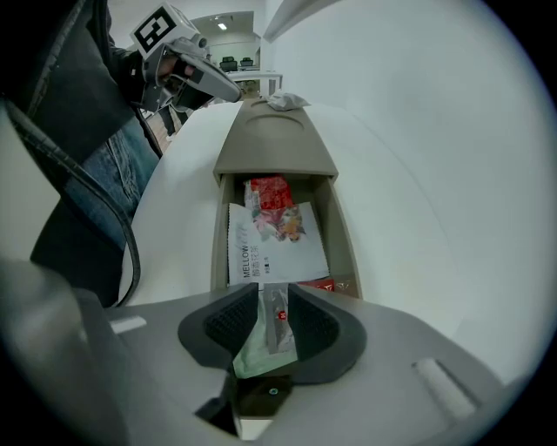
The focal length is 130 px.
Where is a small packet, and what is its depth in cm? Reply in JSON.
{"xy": [270, 192], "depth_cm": 15.2}
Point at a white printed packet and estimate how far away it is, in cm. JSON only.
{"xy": [273, 245], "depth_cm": 12.2}
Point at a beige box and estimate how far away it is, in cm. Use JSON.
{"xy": [250, 155], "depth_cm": 11.8}
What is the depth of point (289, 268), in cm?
11.9
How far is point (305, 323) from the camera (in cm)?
7.4
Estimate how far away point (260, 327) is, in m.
0.098
